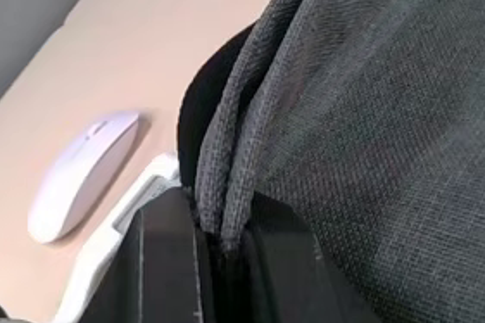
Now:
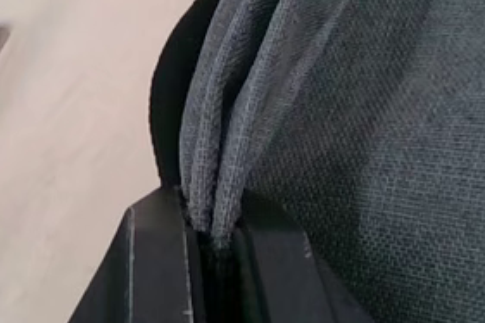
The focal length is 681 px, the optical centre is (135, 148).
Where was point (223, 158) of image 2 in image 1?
on the gripper
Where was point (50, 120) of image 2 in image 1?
hidden
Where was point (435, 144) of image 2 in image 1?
moved
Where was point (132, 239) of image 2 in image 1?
on the gripper
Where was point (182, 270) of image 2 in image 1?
on the gripper
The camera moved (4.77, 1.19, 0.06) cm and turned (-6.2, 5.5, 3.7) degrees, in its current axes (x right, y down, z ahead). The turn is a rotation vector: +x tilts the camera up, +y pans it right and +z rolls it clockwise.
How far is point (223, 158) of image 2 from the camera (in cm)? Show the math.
Same point in image 1: it moves with the camera, so can't triangulate
Depth by eye ≈ 8.4 cm
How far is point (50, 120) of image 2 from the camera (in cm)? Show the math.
Same point in image 1: hidden, so can't triangulate
Depth by eye ≈ 33.6 cm
